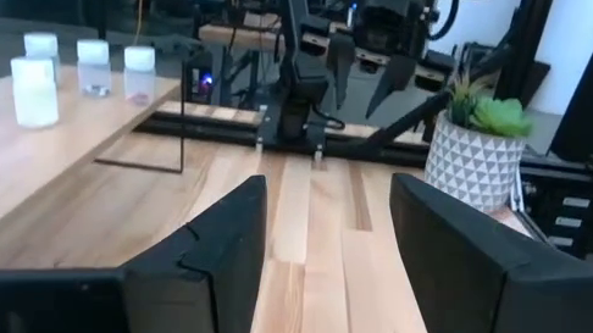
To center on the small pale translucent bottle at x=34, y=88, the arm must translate left.
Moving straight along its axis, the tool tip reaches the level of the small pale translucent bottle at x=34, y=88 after 24cm.
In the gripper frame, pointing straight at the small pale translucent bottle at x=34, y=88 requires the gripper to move down.
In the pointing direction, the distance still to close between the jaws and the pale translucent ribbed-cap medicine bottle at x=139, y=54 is 34cm.
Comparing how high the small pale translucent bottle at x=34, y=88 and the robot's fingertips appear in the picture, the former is higher.
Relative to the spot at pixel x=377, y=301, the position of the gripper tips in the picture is higher.
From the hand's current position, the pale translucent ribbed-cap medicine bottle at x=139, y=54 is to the left.
